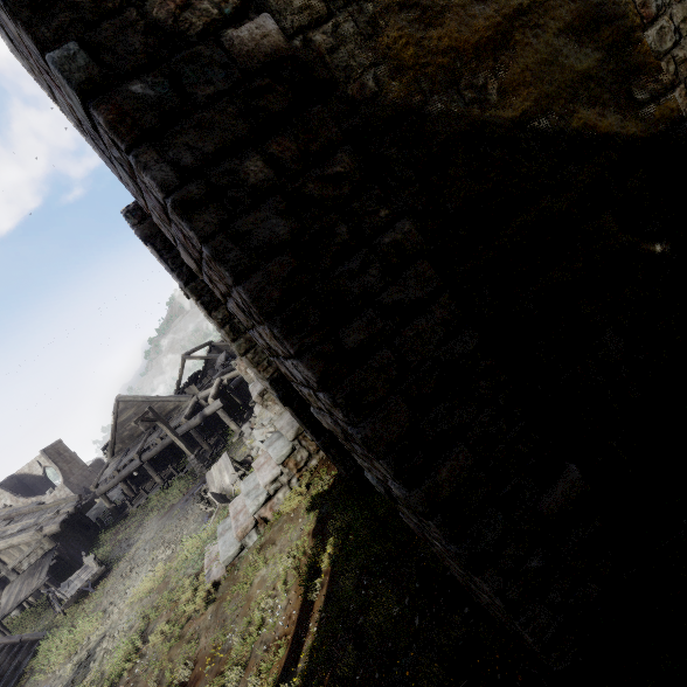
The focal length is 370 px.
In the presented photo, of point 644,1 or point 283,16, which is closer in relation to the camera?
point 283,16

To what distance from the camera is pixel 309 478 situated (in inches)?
442

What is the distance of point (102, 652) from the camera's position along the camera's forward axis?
10.9 m

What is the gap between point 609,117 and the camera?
4.00 metres

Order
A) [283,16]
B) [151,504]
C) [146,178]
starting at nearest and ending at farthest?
1. [146,178]
2. [283,16]
3. [151,504]

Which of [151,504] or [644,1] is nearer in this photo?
[644,1]

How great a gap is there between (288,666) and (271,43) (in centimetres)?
871

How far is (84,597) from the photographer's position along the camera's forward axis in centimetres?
1622

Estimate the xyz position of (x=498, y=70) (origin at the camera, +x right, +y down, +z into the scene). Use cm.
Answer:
(143, -251, 353)

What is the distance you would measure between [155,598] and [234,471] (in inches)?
198

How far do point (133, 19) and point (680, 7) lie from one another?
5.27 metres

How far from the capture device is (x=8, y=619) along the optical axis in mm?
20742

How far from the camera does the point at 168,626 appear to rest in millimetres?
9911

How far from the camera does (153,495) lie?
22.4 metres

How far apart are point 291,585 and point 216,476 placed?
30.9 ft

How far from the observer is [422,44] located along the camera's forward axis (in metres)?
3.28

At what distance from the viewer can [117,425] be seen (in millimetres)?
26317

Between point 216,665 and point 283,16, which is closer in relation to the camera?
point 283,16

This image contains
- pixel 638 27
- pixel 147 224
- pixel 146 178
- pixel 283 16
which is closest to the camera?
pixel 146 178

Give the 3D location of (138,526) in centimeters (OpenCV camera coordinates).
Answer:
(-1152, 1034, 2069)

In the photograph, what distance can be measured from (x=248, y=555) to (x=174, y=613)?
8.51 ft

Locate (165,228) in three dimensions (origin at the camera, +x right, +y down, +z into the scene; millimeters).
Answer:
(-1539, -979, 3262)

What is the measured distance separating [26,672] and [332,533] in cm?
1467
